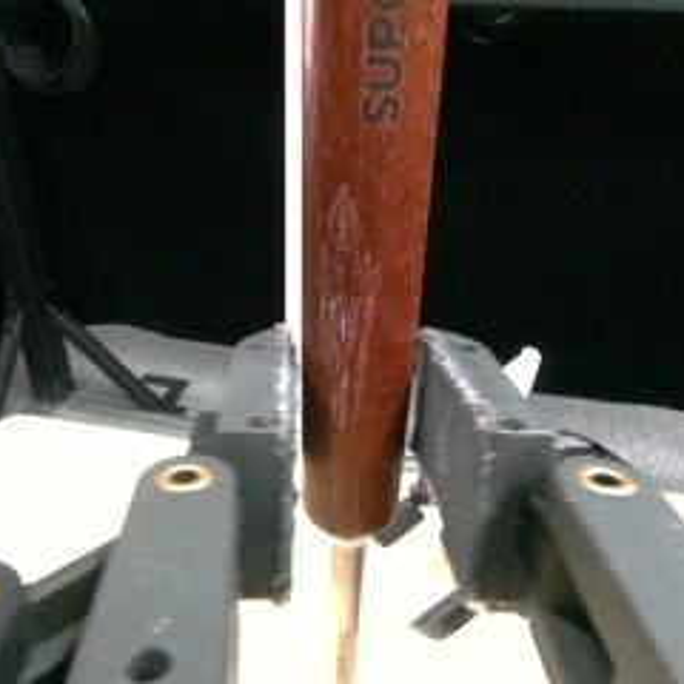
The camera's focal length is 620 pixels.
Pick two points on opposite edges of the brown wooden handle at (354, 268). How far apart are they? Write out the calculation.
True size ≈ 1.7 cm
Edge pixels: (302, 267), (422, 270)
Size in pixels = √((422 - 302)² + (270 - 267)²) = 120 px
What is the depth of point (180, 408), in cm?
169.5
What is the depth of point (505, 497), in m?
0.077
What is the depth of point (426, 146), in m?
0.084
